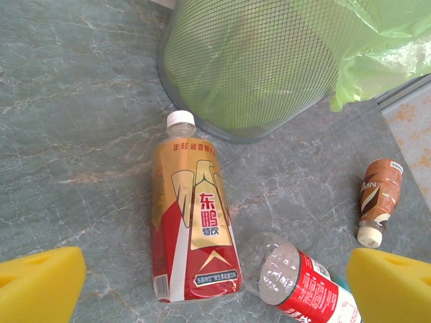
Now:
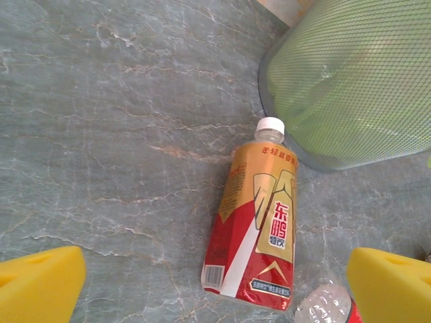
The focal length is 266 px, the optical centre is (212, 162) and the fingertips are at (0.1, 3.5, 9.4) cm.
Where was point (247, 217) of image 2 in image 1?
[175, 219]
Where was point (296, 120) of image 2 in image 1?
[206, 104]
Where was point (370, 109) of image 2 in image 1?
[262, 76]
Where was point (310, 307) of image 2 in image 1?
[264, 276]
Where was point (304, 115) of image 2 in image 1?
[211, 97]
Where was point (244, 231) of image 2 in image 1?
[175, 233]
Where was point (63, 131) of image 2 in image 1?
out of view
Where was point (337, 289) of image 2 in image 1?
[284, 249]
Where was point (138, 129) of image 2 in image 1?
[39, 169]
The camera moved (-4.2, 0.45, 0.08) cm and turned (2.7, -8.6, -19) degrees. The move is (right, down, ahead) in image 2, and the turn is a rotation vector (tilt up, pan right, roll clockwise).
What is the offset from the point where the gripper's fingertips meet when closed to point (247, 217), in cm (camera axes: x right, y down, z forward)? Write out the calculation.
Match in image 1: (175, 219)
Lens distortion: small
Without the rotation = (175, 219) rotated by (-2.7, 8.6, 19) degrees = (196, 222)
Disparity in x = 196 - 247 = -51 px
Pixels from centre = 196 - 212 = -16 px
Depth = (focal length · move right - pixels from centre · move ahead) / disparity = (266 · (-4.2) - (-16) · 0.08) / (-51) = (-1117.2 - (-1.28)) / (-51) = -1115.92 / (-51) = 21.9 cm
Right of the camera = (x - centre x) · depth / focal length = (247 - 212) · 21.9 / 266 = 2.9 cm
Down from the camera = (y - centre y) · depth / focal length = (217 - 162) · 21.9 / 266 = 4.5 cm
Offset = (right, down, depth) - fingertips = (2.9, 4.5, 21.9) - (0.1, 3.5, 9.4) = (2.8, 1.0, 12.5) cm
Is that point where the fingertips would close? no
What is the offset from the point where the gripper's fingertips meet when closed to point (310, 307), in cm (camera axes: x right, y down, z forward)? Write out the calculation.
Match in image 1: (264, 276)
Lens distortion: small
Without the rotation = (264, 276) rotated by (-2.7, 8.6, 19) degrees = (263, 313)
Disparity in x = 263 - 310 = -47 px
Pixels from centre = 263 - 212 = 51 px
Depth = (focal length · move right - pixels from centre · move ahead) / disparity = (266 · (-4.2) - 51 · 0.08) / (-47) = (-1117.2 - 4.08) / (-47) = -1121.28 / (-47) = 23.9 cm
Right of the camera ≈ 8.9 cm
Down from the camera ≈ 13.3 cm
Offset = (right, down, depth) - fingertips = (8.9, 13.3, 23.9) - (0.1, 3.5, 9.4) = (8.8, 9.8, 14.5) cm
Is that point where the fingertips would close? no
